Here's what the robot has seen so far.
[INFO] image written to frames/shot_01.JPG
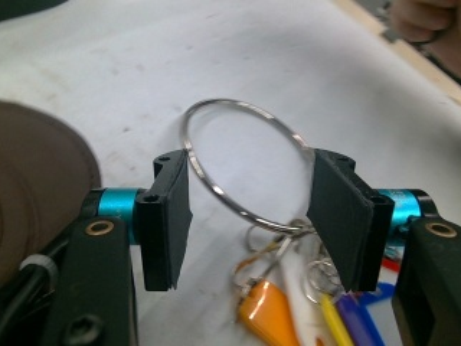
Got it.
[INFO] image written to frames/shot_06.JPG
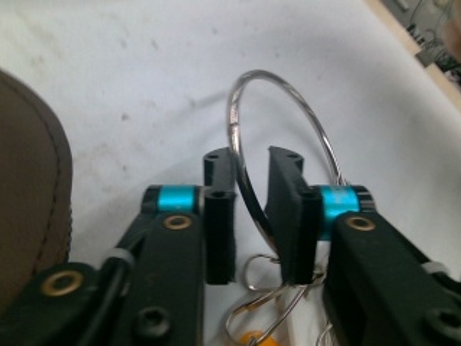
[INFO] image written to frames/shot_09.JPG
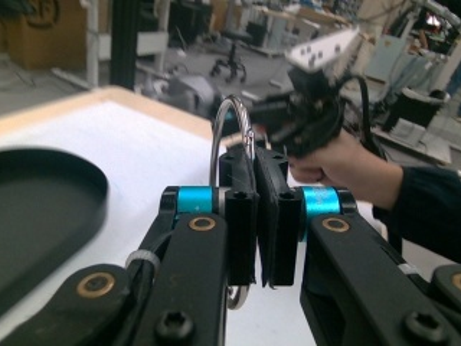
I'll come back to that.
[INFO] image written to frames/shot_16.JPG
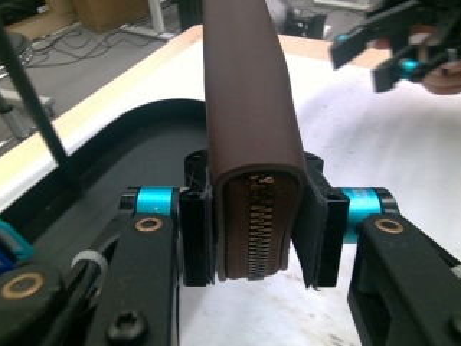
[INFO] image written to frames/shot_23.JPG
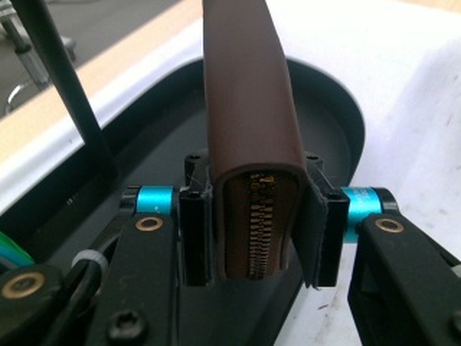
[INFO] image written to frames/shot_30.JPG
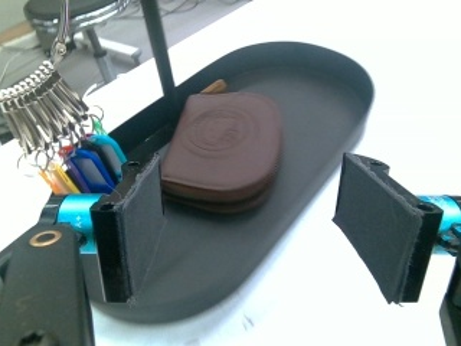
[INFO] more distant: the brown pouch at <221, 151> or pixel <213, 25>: pixel <213, 25>
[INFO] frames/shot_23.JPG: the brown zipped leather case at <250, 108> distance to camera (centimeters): 9
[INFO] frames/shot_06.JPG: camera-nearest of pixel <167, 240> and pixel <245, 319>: pixel <167, 240>
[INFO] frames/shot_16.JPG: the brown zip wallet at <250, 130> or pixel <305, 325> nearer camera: brown zip wallet at <250, 130>
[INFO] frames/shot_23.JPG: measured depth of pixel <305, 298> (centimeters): 17
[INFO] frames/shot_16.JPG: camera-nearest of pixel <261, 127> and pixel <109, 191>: pixel <261, 127>
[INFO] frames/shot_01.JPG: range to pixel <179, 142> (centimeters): 16
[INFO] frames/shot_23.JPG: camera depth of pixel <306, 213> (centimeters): 9
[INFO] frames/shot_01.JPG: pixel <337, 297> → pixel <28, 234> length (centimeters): 12
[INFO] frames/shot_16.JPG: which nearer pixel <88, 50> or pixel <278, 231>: pixel <278, 231>
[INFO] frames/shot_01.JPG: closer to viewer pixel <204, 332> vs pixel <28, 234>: pixel <28, 234>
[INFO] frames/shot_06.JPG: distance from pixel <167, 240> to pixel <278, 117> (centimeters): 11
